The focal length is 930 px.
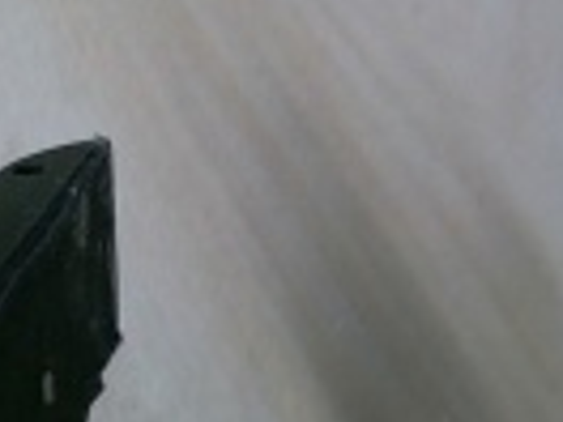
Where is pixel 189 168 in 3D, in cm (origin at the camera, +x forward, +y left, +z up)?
(14.6, 1.4, 0.7)

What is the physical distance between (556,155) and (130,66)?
2.69 inches

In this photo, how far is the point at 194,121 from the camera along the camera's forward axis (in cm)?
14.6

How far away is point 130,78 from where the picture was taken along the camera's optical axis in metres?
0.148

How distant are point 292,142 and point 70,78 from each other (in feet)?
0.122

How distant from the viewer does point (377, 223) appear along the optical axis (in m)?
0.143

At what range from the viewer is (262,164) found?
0.145m

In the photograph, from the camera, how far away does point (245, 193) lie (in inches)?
5.70

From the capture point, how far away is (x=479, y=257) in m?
0.141

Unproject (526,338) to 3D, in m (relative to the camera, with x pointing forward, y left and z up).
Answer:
(0.140, -0.037, -0.019)

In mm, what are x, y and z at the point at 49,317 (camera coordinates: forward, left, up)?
(80, 19, -9)

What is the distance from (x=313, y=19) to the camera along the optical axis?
0.145 m

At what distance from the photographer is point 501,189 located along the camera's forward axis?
0.463ft

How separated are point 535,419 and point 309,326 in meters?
0.036

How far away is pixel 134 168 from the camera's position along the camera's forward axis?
0.147 meters
